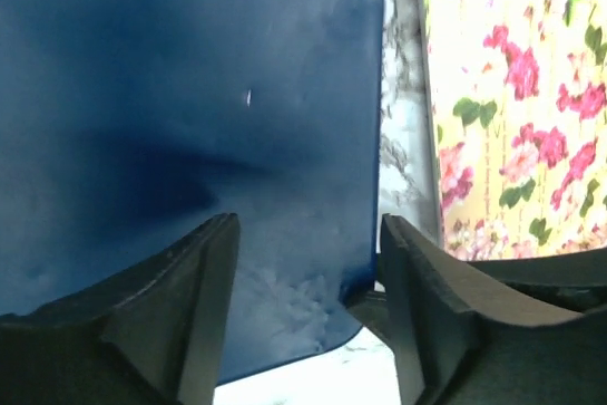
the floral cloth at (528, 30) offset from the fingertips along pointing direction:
0.170 m
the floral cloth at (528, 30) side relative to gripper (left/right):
Right
